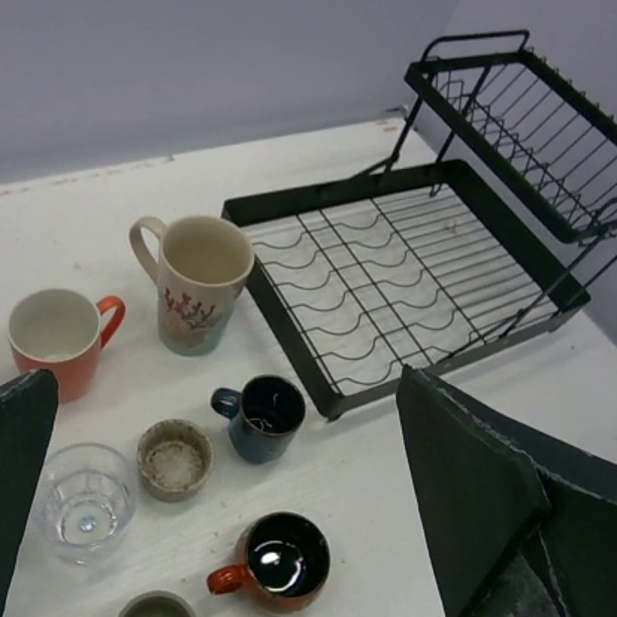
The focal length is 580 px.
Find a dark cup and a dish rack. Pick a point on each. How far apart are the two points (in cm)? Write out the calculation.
Dark cup: pixel (266, 413), depth ≈ 59.5 cm
Dish rack: pixel (389, 268), depth ≈ 76.6 cm
Difference in the image plane ≈ 23.1 cm
Depth difference = 76.6 - 59.5 = 17.1 cm
Distance = sqrt(difference in the image plane^2 + depth difference^2) = sqrt(23.1^2 + 17.1^2) = 28.7 cm
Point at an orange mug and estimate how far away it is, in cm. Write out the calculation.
Pixel: (283, 557)
Edges: (259, 605), (288, 512)
Span in the image = sqrt((288 - 259)^2 + (605 - 512)^2) = 97 px
True span ≈ 7.8 cm
Depth = focal length * true span / span in the image = 580 * 7.8 / 97 = 46.6 cm
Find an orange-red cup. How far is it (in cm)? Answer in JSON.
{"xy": [60, 335], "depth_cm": 55.8}
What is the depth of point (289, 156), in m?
0.89
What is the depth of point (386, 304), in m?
0.73
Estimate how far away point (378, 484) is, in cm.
60.1
